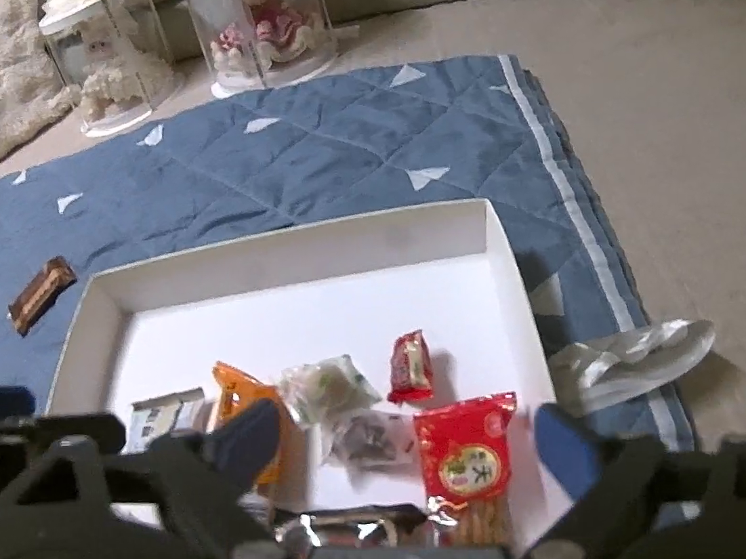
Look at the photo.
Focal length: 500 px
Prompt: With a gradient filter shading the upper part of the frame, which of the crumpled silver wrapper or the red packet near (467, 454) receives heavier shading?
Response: The crumpled silver wrapper.

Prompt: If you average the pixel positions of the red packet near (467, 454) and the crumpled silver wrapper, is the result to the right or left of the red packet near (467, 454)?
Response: Right.

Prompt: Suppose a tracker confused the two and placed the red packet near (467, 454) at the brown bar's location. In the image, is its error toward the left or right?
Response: Left.

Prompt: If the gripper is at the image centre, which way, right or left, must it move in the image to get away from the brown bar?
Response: Right.

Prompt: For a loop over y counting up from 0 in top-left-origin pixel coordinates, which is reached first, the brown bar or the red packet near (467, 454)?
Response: The brown bar.

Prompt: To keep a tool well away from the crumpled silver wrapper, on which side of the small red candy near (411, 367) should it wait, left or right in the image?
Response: Left.

